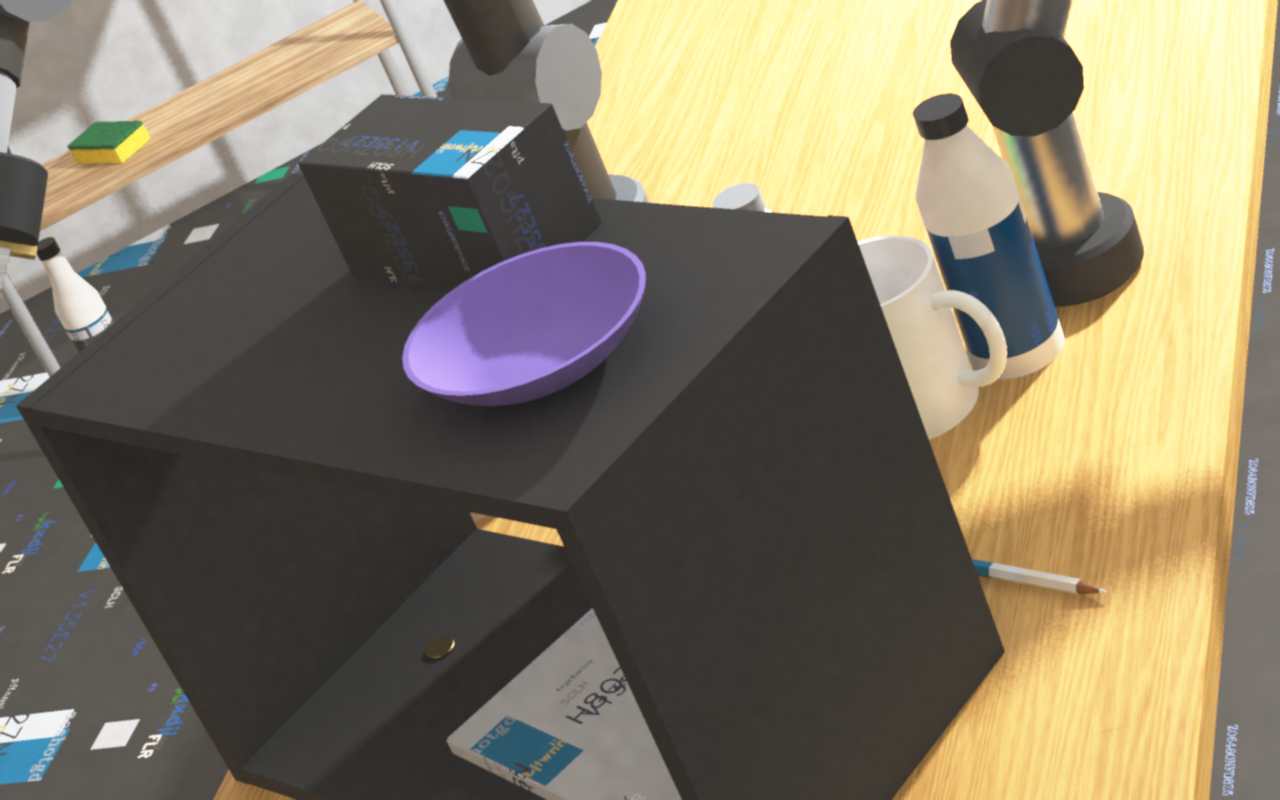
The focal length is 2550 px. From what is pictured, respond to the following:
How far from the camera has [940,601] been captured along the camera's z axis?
1285mm

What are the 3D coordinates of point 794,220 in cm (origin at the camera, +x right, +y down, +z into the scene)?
(7.3, -8.5, 121.0)

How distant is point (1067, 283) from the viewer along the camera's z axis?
1566mm

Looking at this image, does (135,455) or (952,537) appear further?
(135,455)

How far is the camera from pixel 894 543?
4.100 ft

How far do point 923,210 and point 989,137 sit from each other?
1.041 feet

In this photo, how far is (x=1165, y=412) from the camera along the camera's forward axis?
145.5 centimetres

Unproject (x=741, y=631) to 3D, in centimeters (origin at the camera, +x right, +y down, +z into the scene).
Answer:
(4.7, 10.6, 116.9)

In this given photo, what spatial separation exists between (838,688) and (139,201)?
2.715 m

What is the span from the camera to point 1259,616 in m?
2.261

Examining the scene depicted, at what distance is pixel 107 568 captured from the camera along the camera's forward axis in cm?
303.9

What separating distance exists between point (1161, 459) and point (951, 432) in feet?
0.463

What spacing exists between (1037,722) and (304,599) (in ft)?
1.471

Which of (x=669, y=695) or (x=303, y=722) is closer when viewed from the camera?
(x=669, y=695)

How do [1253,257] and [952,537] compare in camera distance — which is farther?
[1253,257]

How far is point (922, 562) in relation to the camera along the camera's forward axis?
1269 millimetres

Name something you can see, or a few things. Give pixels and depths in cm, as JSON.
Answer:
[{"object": "bottle", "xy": [983, 239], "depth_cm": 148.5}, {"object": "coin", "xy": [439, 648], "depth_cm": 149.1}]

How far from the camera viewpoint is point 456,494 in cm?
112.1
